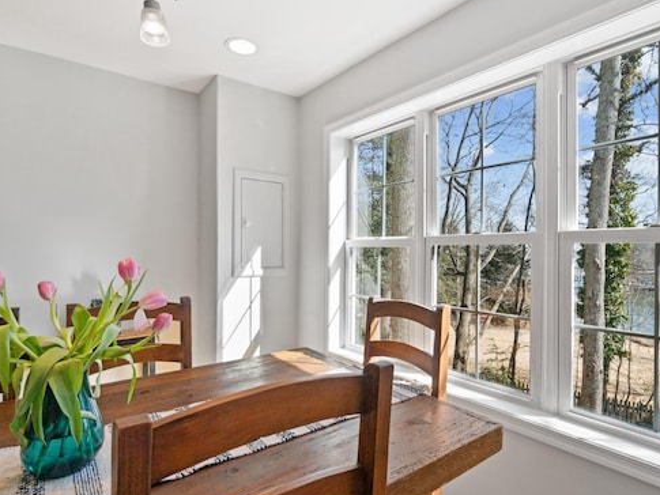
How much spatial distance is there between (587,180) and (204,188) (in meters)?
2.41

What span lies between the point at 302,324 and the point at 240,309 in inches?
19.0

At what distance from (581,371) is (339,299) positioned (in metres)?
1.61

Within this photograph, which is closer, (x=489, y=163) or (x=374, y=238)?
(x=489, y=163)

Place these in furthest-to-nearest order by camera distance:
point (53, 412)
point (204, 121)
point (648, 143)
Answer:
1. point (204, 121)
2. point (648, 143)
3. point (53, 412)

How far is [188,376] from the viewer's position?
5.03ft

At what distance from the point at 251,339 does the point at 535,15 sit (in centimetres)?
247

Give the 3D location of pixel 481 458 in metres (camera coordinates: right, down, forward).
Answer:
(0.40, 0.56, 0.97)

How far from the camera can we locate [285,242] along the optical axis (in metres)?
2.97

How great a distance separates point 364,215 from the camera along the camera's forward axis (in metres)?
2.67

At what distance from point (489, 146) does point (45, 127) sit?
2.62 metres

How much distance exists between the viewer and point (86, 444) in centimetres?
91

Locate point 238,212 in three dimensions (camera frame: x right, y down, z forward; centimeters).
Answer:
(-62, -24, 277)

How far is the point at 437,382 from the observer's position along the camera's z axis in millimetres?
1335

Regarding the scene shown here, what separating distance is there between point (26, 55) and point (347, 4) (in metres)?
1.98

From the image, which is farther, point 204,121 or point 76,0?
point 204,121

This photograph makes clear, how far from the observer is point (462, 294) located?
1955 mm

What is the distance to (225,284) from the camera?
2.70 metres

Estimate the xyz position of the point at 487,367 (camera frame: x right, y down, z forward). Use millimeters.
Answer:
(777, 591, 1810)

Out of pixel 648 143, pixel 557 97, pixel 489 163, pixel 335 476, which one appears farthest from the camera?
pixel 489 163

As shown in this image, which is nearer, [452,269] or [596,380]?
[596,380]

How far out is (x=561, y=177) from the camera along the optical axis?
5.02 ft

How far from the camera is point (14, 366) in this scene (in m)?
0.95
